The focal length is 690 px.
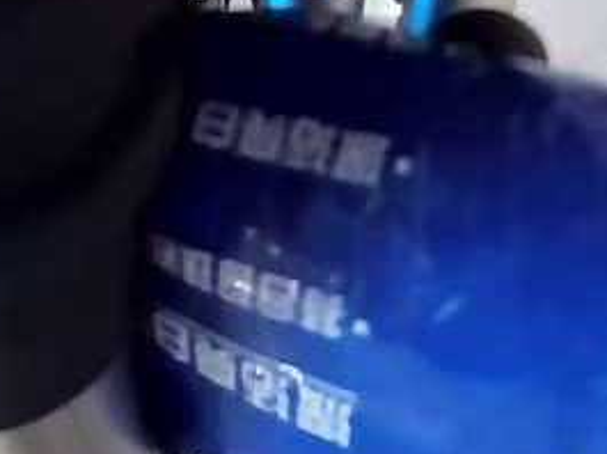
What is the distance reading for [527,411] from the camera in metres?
0.073

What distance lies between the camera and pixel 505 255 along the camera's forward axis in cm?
7.5

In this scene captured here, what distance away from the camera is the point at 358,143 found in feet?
0.263

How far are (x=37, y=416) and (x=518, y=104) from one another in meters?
0.062

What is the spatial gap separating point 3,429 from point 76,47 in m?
0.040

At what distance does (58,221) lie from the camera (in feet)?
0.195

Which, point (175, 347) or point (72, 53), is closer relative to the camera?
point (72, 53)

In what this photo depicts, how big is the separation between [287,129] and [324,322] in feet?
0.074

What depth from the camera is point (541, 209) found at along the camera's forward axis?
76mm

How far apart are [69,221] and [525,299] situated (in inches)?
1.82

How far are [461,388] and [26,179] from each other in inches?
1.90

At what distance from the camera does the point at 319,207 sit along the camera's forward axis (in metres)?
0.079

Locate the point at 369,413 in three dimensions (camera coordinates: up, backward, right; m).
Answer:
(-0.021, -0.077, 0.007)

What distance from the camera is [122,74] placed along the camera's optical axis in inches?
2.43

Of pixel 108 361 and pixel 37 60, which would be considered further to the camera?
pixel 108 361

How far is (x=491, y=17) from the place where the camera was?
11.7cm

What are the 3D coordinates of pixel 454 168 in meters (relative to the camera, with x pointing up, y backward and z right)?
(0.006, -0.079, 0.016)

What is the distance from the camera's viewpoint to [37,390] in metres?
0.067

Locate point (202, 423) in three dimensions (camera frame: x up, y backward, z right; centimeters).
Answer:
(-2.5, -8.4, -1.3)
